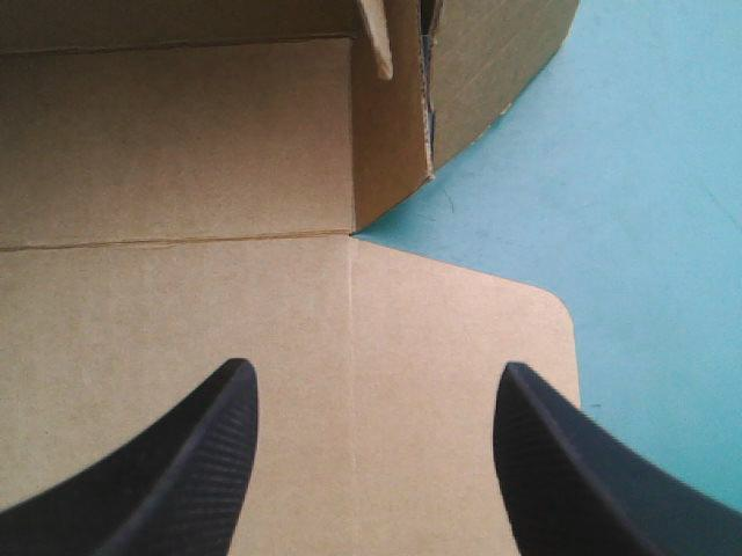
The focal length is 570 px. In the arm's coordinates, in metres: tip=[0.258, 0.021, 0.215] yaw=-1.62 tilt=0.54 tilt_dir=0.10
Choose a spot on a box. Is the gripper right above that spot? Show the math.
Box: pixel (199, 151)
Where the gripper would land: (397, 375)
Offset right in the image ~ -0.096 m
Offset up in the image ~ 0.103 m
Image right, in the arm's axes = (cos(yaw), sin(yaw)) = (cos(-1.62), sin(-1.62)) = (-0.049, -0.999)
Image up, in the arm's axes = (-sin(yaw), cos(yaw)) = (0.999, -0.049)
Move = offset right * image right + offset up * image up = -0.096 * (-0.049, -0.999) + 0.103 * (0.999, -0.049) = (0.108, 0.091) m
Goal = tip + move = (0.258, 0.021) + (0.108, 0.091) = (0.366, 0.112) m
Length of the move = sqrt(0.108**2 + 0.091**2) = 0.141 m
Lined up (within 0.02 m)? 0.141 >= 0.02, so no
